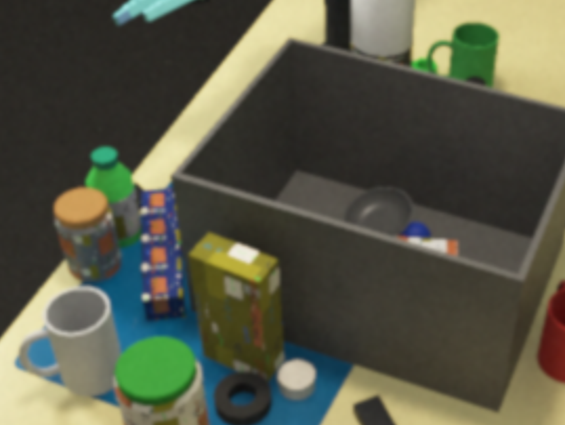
depth of the jar seen at (87, 234) ... 1.24 m.
3D dist the jar seen at (87, 234) to the box seen at (238, 306) ... 0.25 m.
camera range to the mug seen at (469, 57) ... 1.49 m.
